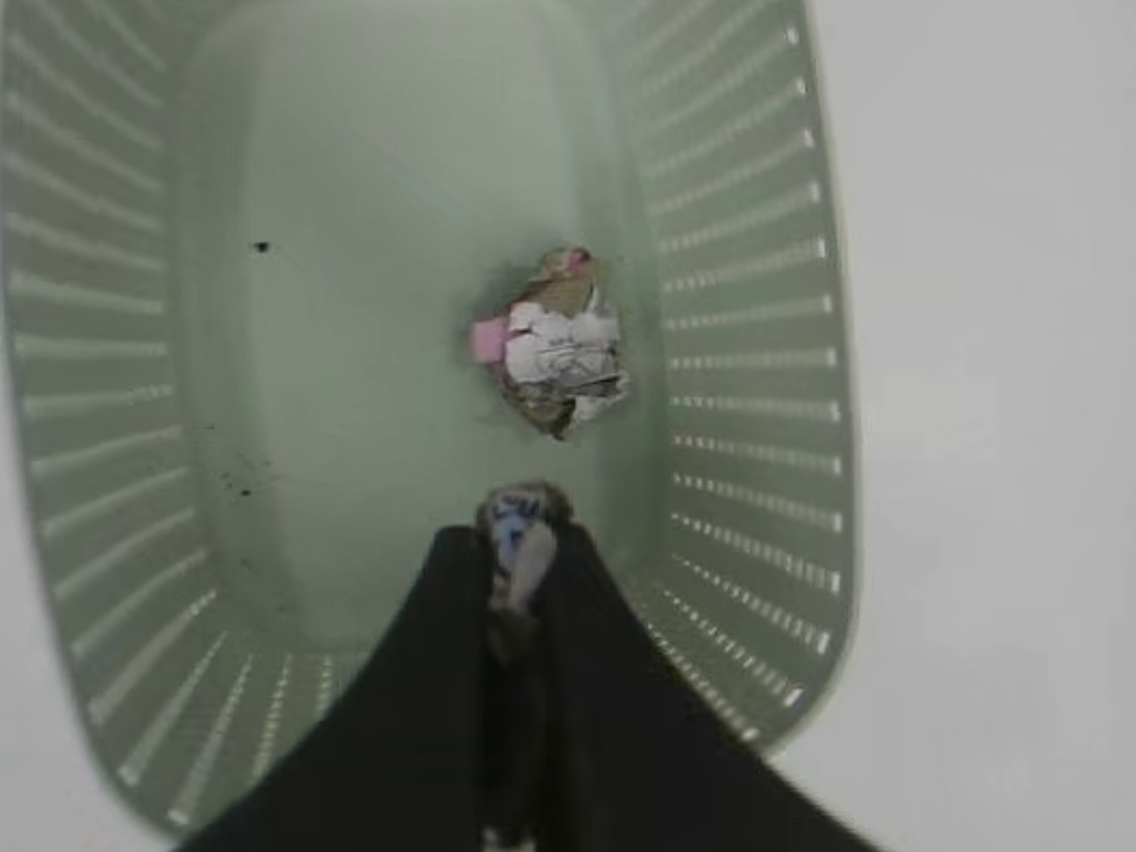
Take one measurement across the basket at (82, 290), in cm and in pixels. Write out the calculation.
True size ≈ 16.0 cm
Edges: (7, 358), (842, 292)
Size in the image = √((842 - 7)² + (358 - 292)²) = 838 px
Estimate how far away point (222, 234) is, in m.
0.282
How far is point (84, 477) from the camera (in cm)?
21.4
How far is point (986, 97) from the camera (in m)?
0.319
